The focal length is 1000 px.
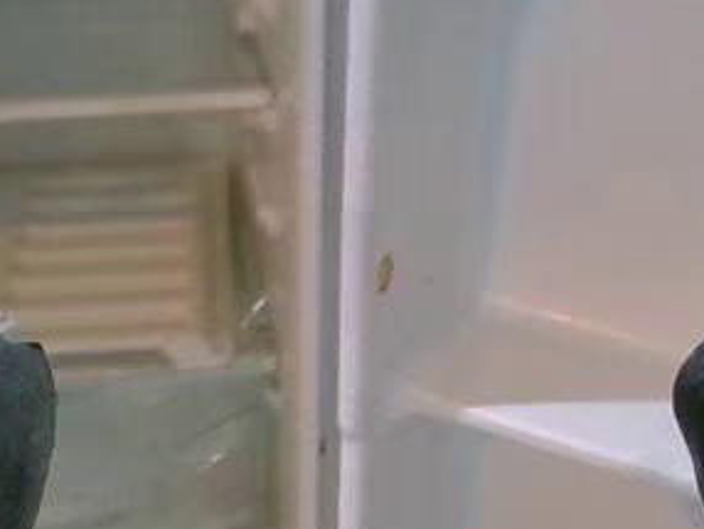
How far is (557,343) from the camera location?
14.36 inches

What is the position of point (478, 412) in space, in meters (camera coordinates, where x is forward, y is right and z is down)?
(0.366, 0.046, 0.054)

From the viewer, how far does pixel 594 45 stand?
0.307 m

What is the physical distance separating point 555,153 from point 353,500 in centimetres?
16.0

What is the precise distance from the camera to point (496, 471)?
383 millimetres

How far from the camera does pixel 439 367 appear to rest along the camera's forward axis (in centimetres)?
36.6

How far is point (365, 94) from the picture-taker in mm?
314

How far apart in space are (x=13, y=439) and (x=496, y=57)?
0.259 meters

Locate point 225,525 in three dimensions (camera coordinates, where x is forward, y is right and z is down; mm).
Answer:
(702, -90, 186)

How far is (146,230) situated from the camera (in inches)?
28.44

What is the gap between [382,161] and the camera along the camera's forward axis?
0.337 meters

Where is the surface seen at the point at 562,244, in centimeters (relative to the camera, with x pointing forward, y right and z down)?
(35.1, 7.2, -0.6)

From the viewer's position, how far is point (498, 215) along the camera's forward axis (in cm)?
35.2

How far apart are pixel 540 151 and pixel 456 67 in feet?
0.129

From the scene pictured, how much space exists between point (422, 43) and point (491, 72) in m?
0.024

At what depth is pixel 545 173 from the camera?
0.338 meters

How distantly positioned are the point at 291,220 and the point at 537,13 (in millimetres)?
252
